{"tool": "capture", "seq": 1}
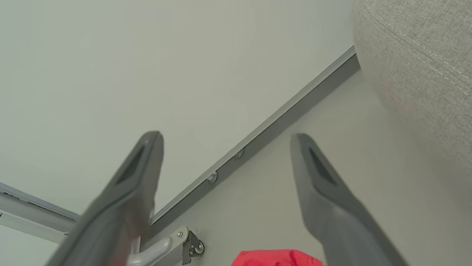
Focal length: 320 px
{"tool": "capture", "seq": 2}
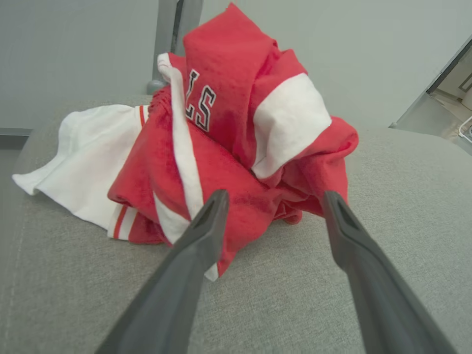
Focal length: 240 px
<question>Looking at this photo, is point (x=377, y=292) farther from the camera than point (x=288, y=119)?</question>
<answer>nope</answer>
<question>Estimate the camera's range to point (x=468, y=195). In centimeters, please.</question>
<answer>about 41 cm</answer>
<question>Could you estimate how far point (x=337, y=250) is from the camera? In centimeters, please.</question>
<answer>about 8 cm</answer>
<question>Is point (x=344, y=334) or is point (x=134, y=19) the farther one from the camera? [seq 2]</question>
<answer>point (x=134, y=19)</answer>
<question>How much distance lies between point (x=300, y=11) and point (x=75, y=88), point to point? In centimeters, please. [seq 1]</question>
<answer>about 48 cm</answer>
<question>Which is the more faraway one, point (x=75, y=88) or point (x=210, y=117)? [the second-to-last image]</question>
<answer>point (x=210, y=117)</answer>
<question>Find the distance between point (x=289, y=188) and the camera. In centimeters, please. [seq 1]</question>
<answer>about 72 cm</answer>
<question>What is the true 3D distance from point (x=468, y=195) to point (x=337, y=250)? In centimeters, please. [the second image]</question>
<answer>about 53 cm</answer>
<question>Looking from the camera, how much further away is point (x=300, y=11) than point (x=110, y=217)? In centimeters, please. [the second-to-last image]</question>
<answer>about 54 cm</answer>
